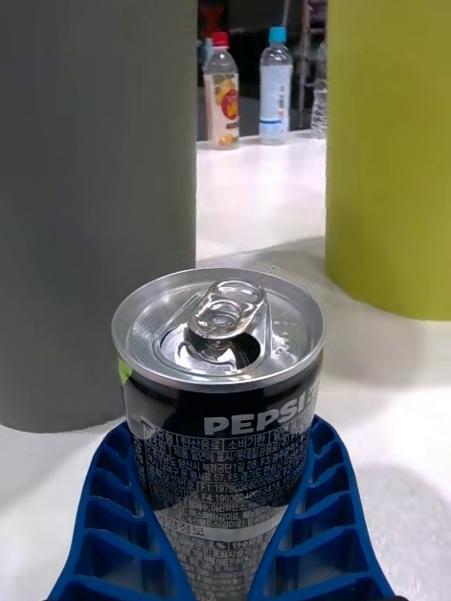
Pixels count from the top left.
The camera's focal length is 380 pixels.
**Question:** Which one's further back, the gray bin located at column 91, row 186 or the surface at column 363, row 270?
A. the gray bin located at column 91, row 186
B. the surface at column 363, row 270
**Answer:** B

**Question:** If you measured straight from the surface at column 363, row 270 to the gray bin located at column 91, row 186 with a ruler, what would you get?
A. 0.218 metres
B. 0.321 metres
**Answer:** A

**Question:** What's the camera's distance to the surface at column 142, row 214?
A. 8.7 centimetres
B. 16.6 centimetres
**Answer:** B

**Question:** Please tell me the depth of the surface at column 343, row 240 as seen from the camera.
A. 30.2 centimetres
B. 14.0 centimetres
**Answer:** A

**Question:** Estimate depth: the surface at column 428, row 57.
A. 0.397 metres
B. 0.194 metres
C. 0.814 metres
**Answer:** B

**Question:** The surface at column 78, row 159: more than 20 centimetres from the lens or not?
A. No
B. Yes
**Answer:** A

